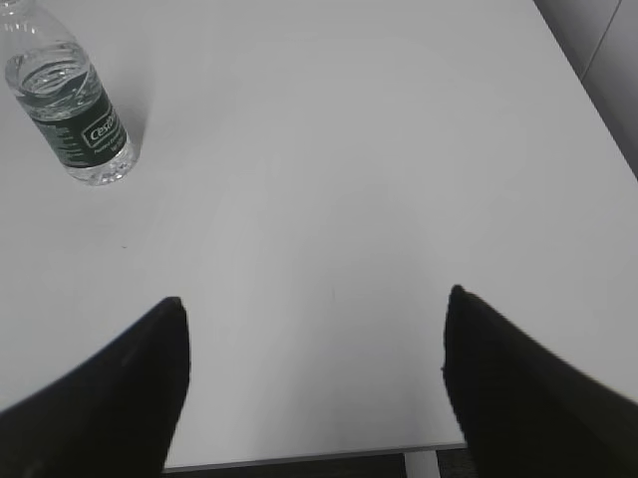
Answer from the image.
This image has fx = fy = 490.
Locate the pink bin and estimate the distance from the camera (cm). Pink bin not visible
Range to the bottle? About 36.4 cm
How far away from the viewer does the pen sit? Not in this picture
